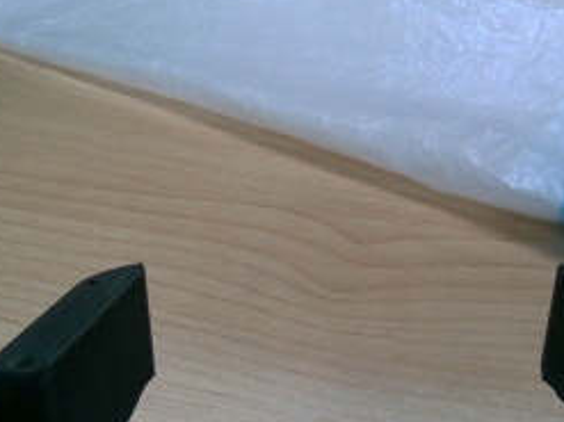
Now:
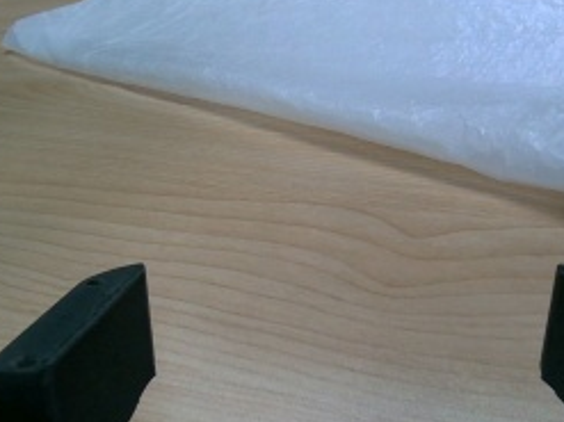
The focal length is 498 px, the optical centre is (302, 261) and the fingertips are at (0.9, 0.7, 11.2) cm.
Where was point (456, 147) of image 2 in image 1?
[402, 158]
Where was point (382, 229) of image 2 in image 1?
[328, 234]
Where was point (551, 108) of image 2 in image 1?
[488, 127]
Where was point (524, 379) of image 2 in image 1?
[458, 382]
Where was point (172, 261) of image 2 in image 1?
[114, 257]
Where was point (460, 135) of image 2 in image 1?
[405, 147]
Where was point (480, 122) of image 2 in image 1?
[424, 135]
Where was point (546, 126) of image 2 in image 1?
[484, 144]
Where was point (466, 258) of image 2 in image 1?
[408, 266]
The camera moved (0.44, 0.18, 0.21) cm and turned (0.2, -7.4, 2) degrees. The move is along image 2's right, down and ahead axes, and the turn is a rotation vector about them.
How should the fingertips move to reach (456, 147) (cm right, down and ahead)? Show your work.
In image 1: (402, 158)
Lens distortion: small, but the point shifts too little to triangulate reliably
Depth by eye ≈ 20.1 cm
Right of the camera = (x − centre x) × depth / focal length = (456 − 302) × 20.1 / 498 = 6.2 cm
Down from the camera = (y − centre y) × depth / focal length = (147 − 261) × 20.1 / 498 = -4.6 cm
Offset = (right, down, depth) − fingertips = (6.2, -4.6, 20.1) − (0.9, 0.7, 11.2) = (5.3, -5.3, 8.9) cm
Would closing now pinch that exact spot? no
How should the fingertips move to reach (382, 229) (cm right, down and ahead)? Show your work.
In image 1: (328, 234)
Lens distortion: small
Corrected for the turn = (328, 234) rotated by (-0.2, 7.4, -2) degrees = (392, 233)
Shift in x = 392 − 382 = 10 px
Pixels from centre = 392 − 302 = 90 px
Depth = (focal length × move right − pixels from centre × move ahead) / shift = (498 × 0.44 − 90 × 0.21) / 10 = (219.12 − 18.9) / 10 = 200.22 / 10 = 20.0 cm
Right of the camera = (x − centre x) × depth / focal length = (382 − 302) × 20.0 / 498 = 3.2 cm
Down from the camera = (y − centre y) × depth / focal length = (229 − 261) × 20.0 / 498 = -1.3 cm
Offset = (right, down, depth) − fingertips = (3.2, -1.3, 20.0) − (0.9, 0.7, 11.2) = (2.3, -2.0, 8.8) cm
Would closing now pinch that exact spot? no
